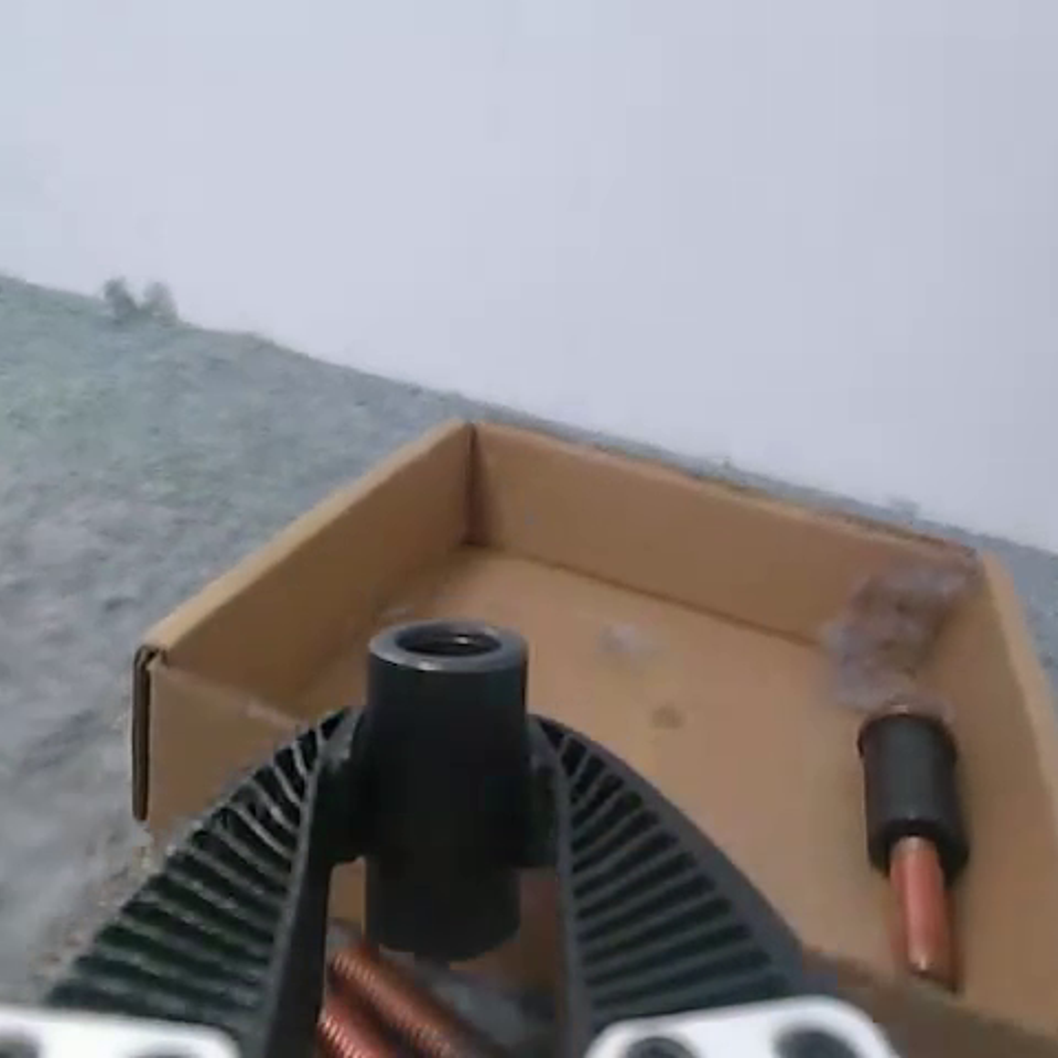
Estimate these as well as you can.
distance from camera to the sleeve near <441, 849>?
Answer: approx. 11cm
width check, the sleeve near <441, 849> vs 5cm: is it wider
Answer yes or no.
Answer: no
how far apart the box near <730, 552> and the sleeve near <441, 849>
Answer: approx. 22cm
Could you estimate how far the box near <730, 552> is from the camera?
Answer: approx. 31cm
